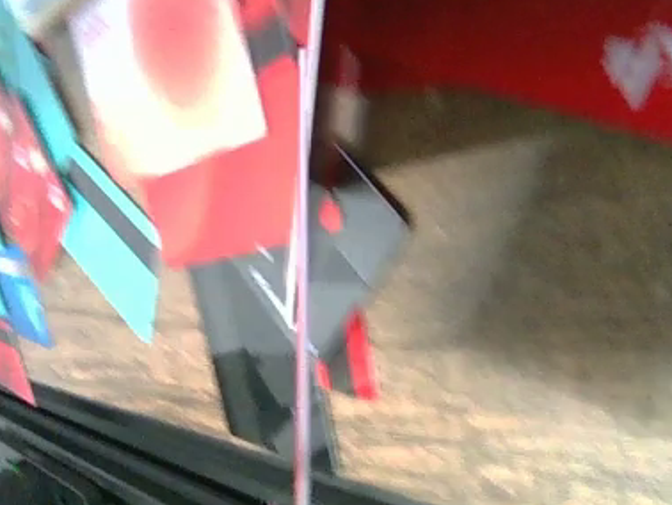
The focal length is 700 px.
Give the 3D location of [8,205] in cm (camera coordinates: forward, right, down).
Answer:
(32.3, -15.7, -2.3)

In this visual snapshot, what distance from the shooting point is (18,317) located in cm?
37.1

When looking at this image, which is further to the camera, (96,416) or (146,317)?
(96,416)

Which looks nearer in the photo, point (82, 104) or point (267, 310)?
point (267, 310)

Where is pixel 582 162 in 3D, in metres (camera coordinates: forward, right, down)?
(0.112, 0.038, -0.014)

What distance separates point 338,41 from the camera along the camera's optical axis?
0.469 ft

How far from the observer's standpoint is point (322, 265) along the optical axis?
0.164 metres

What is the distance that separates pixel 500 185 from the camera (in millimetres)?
124

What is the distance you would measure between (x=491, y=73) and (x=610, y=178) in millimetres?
26

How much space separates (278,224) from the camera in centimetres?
17.1

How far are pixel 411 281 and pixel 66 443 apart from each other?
1.015 ft

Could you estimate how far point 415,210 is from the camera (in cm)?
14.0

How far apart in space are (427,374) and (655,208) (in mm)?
61

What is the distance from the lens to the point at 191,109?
18.5 centimetres

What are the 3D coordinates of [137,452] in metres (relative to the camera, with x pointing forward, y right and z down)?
(0.309, -0.092, 0.092)

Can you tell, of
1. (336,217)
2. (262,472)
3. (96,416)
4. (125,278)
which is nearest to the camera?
(336,217)

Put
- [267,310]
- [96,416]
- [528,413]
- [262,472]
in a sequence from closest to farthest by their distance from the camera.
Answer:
1. [528,413]
2. [267,310]
3. [262,472]
4. [96,416]

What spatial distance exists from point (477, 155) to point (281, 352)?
0.280 ft

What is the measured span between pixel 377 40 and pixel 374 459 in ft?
0.325

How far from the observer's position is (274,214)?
171mm

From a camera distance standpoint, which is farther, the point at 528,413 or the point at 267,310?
the point at 267,310

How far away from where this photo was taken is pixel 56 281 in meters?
0.308

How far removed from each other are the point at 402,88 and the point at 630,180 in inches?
1.80
